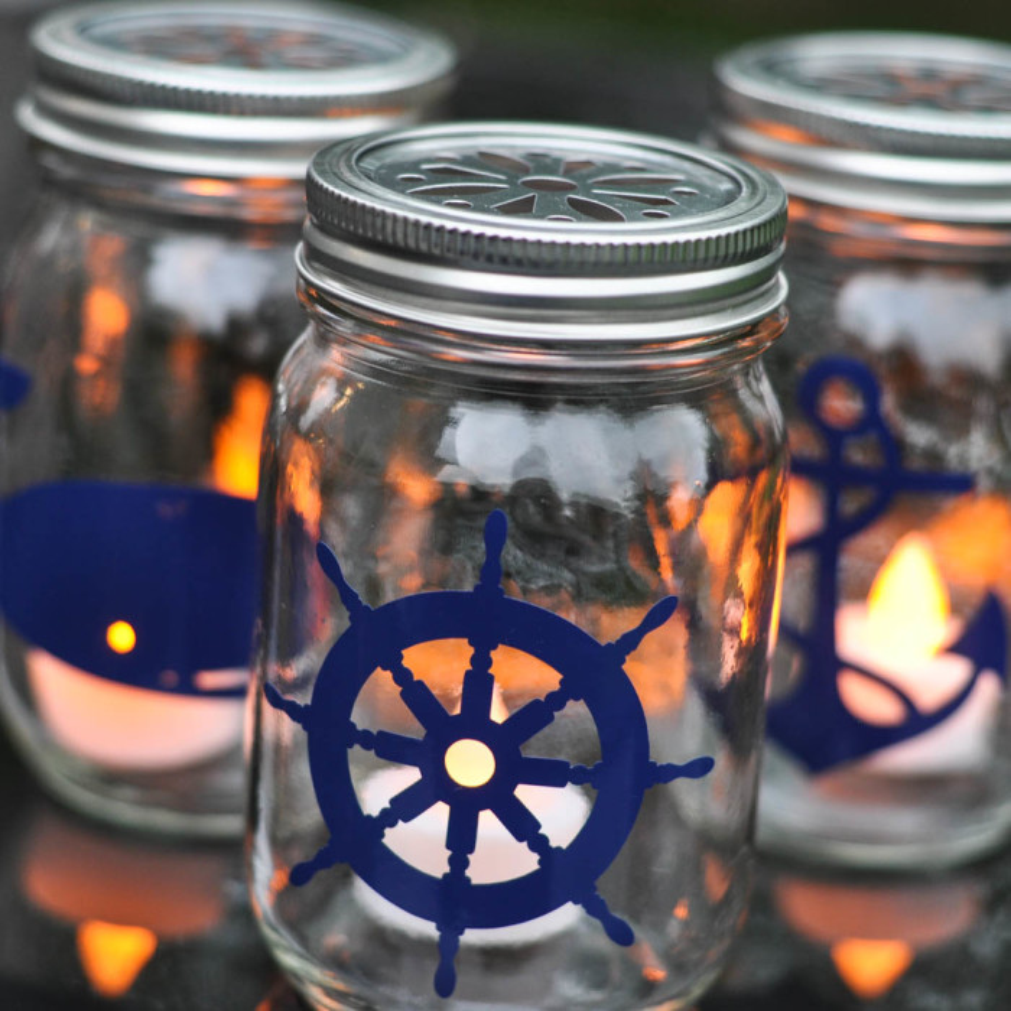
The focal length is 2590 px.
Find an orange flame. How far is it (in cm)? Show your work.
Location: (909, 602)
Edge pixels: (906, 660), (912, 533)
Span in the image = sqrt((912 - 906)^2 + (660 - 533)^2) = 127 px
Actual span ≈ 2.3 cm
Depth = focal length * actual span / span in the image = 2590 * 2.3 / 127 = 46.9 cm
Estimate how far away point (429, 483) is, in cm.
39.2
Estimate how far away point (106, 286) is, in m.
0.456
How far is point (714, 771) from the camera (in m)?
0.409
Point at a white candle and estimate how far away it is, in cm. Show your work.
Location: (484, 857)
Edge pixels: (357, 880), (565, 845)
Span in the image = sqrt((565 - 357)^2 + (880 - 845)^2) = 211 px
Actual span ≈ 3.3 cm
Depth = focal length * actual span / span in the image = 2590 * 3.3 / 211 = 40.5 cm
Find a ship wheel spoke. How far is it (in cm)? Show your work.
Location: (389, 745)
Edge pixels: (348, 734), (426, 757)
Span in the image = sqrt((426 - 348)^2 + (757 - 734)^2) = 81 px
Actual span ≈ 1.2 cm
Depth = focal length * actual span / span in the image = 2590 * 1.2 / 81 = 38.4 cm
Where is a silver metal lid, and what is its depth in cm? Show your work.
Location: (546, 231)
Edge pixels: (312, 218), (780, 244)
Span in the image = sqrt((780 - 312)^2 + (244 - 218)^2) = 469 px
Actual span ≈ 6.8 cm
Depth = focal length * actual span / span in the image = 2590 * 6.8 / 469 = 37.6 cm
